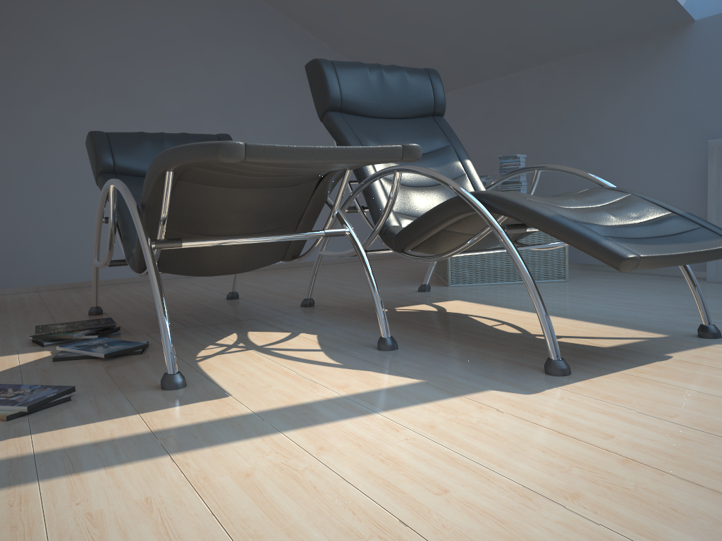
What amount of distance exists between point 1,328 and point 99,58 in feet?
8.23

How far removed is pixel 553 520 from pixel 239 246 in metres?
1.76

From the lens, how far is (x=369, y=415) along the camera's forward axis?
1.54 metres

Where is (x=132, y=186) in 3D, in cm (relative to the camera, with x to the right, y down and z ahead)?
(-108, -40, 297)

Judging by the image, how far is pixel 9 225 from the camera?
14.7 ft

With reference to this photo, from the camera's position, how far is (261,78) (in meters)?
5.34

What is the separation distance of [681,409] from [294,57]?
187 inches

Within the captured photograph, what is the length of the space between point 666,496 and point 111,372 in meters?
1.69

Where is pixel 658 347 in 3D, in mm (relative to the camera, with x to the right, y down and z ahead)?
(998, 259, 2094)

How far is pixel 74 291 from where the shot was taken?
445 cm

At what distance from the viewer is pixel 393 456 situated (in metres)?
1.28

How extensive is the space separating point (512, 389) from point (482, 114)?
3.94 m

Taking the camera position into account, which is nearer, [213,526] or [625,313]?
[213,526]

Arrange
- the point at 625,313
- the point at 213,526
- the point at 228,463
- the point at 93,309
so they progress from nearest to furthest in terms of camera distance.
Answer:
the point at 213,526 < the point at 228,463 < the point at 625,313 < the point at 93,309

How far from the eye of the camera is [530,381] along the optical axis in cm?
177

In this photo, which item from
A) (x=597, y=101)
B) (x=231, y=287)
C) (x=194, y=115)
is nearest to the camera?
(x=231, y=287)

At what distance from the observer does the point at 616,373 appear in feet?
5.93

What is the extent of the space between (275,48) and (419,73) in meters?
2.48

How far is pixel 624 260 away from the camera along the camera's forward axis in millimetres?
1703

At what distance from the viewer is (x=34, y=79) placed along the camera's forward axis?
4487 millimetres

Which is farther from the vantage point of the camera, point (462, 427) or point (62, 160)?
point (62, 160)

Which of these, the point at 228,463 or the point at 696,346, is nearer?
the point at 228,463

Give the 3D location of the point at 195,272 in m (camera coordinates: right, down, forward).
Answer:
(-0.67, 0.01, 2.54)
